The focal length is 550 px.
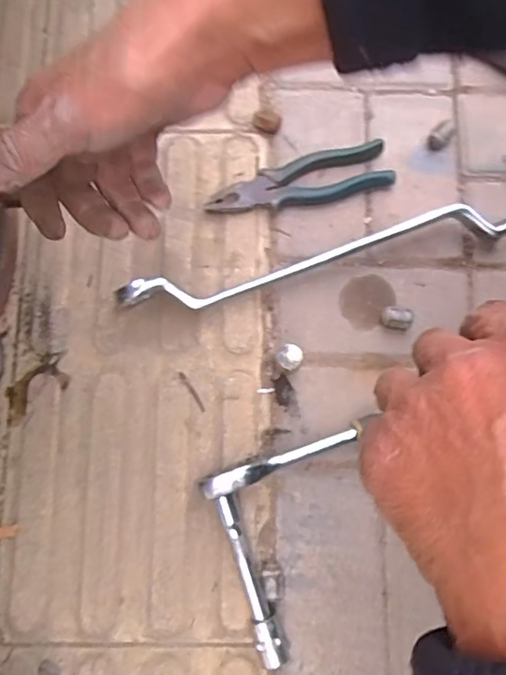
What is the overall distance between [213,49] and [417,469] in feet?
0.608

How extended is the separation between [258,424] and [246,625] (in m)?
0.174

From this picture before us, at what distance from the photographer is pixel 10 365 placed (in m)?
0.544

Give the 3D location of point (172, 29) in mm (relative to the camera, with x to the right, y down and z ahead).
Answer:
(-32, -123, 222)

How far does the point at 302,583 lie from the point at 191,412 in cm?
18.3

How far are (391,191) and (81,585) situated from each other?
48.4cm

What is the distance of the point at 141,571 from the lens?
1.657 feet

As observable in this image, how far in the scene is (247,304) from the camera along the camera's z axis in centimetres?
54.5

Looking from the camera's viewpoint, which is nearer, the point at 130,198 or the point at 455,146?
the point at 130,198

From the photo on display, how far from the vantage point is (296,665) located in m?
0.480

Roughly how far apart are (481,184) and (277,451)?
0.350 meters

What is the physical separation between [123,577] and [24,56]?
56.1cm

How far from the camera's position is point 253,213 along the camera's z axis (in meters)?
0.566

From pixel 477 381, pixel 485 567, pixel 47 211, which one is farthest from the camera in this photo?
pixel 47 211

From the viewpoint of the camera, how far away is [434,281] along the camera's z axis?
55.8cm

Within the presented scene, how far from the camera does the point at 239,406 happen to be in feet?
1.722

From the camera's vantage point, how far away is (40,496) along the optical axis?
1.678ft

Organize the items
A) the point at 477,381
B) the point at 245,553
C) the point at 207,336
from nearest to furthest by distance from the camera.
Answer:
the point at 477,381 → the point at 245,553 → the point at 207,336

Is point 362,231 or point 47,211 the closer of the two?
point 47,211

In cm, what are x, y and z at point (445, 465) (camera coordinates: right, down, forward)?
(5.5, 3.6, 15.8)

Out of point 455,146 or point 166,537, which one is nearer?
point 166,537

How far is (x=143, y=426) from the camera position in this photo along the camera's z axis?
52.8cm

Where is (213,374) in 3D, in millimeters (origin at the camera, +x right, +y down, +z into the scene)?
(-38, 36, 536)
